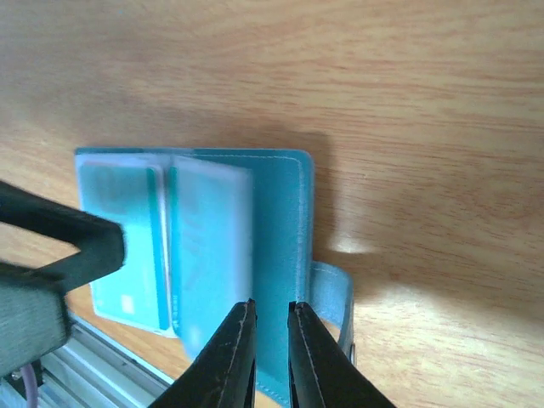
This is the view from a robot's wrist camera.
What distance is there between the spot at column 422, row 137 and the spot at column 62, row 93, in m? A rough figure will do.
0.21 metres
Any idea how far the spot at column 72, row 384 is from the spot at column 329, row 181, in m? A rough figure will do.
0.29 metres
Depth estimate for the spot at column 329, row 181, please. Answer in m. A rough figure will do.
0.12 metres
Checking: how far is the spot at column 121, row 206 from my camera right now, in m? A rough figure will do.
0.17 metres
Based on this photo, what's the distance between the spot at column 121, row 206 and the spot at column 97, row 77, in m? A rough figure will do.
0.08 metres
